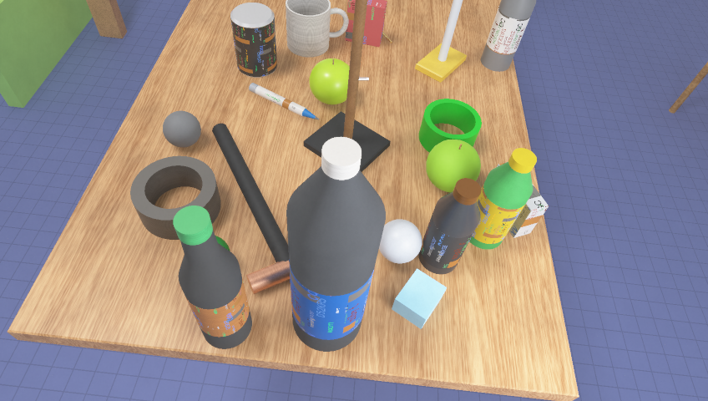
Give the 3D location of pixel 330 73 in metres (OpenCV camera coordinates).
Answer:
(-0.040, -0.211, 0.786)

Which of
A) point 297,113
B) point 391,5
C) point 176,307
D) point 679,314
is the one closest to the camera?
point 176,307

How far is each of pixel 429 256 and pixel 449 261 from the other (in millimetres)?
27

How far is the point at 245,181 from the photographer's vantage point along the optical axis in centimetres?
69.1

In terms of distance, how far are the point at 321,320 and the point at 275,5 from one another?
0.767m

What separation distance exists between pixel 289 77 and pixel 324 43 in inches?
4.08

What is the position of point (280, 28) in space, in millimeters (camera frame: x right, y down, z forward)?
(-150, -353, 969)

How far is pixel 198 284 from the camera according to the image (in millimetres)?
447

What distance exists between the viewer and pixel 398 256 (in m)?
0.620

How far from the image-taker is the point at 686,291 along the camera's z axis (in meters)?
1.542

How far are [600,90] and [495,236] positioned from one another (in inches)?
72.39

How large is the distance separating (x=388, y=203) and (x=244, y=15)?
0.404 m

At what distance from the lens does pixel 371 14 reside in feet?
2.969

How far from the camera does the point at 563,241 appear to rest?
1620mm

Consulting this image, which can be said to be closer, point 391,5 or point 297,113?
point 297,113

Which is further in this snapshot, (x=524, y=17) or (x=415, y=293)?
(x=524, y=17)

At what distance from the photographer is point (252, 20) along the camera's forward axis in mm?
790

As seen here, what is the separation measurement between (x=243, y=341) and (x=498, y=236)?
14.49 inches

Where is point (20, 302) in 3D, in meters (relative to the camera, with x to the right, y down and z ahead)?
(-0.949, 0.289, 1.341)

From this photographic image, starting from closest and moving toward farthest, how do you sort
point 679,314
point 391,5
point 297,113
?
point 297,113 → point 391,5 → point 679,314

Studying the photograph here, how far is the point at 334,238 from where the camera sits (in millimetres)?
384

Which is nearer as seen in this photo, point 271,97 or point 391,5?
point 271,97

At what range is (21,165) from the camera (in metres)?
1.628
